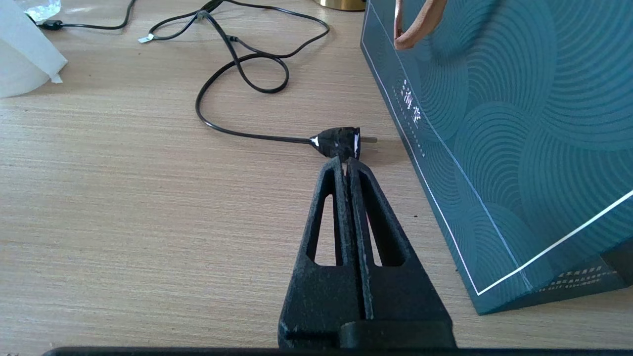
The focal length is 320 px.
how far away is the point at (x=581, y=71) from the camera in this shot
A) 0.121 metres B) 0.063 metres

A)

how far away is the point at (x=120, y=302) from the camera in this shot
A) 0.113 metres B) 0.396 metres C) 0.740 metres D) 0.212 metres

D)

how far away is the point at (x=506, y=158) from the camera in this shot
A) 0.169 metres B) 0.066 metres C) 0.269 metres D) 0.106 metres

A)

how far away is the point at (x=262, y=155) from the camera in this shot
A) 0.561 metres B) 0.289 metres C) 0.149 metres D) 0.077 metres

B)

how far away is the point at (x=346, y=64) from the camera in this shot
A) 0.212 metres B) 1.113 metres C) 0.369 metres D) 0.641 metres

C)

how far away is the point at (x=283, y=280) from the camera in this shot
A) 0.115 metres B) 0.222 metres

B)

